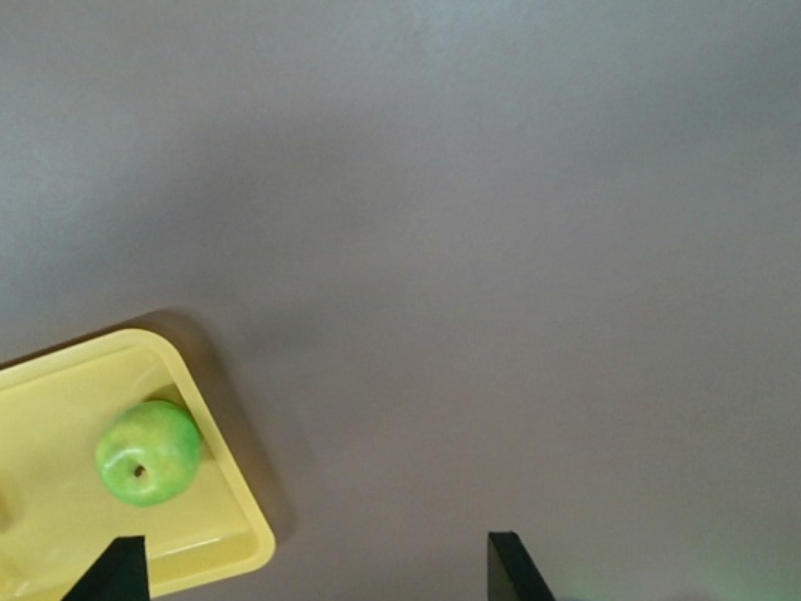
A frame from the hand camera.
In a horizontally flipped, selfie-style version of this photo, is the apple on the right or left? right
To move the apple off the picture by the shortest route, should it be slid right or left? left
